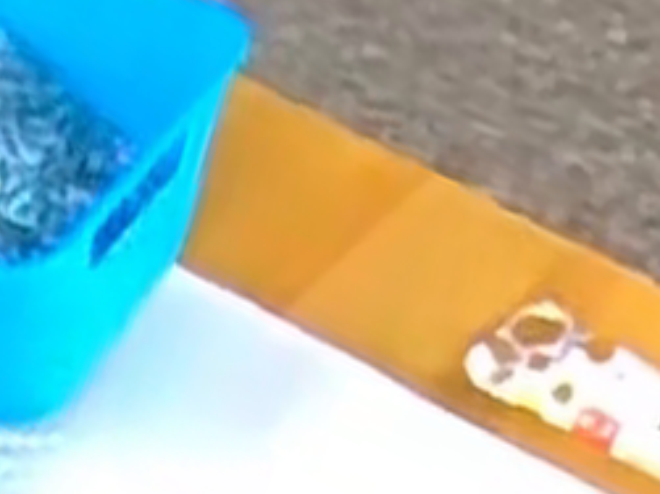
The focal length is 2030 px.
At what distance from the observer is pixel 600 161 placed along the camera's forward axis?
133.0 cm

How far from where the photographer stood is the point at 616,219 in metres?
1.32

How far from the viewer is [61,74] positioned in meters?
0.52

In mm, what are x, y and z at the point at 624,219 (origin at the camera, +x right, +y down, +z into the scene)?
(193, -18, 1322)

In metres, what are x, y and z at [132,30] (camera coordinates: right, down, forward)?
(-0.049, -0.054, 0.512)

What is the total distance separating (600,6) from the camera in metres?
1.41

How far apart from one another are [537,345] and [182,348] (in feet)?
0.29

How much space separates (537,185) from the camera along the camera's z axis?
1.34 meters

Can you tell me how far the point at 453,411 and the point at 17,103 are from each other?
133 mm

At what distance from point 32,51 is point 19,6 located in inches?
0.48

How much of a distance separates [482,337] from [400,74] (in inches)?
34.46

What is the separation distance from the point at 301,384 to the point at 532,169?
85.9cm

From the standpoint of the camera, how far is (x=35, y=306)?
470 millimetres

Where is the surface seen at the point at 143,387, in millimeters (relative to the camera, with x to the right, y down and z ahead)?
(-45, 34, 502)

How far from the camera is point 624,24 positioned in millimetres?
1395

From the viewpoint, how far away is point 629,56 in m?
1.37

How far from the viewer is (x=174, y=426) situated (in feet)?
1.63

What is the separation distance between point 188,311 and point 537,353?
0.291 ft
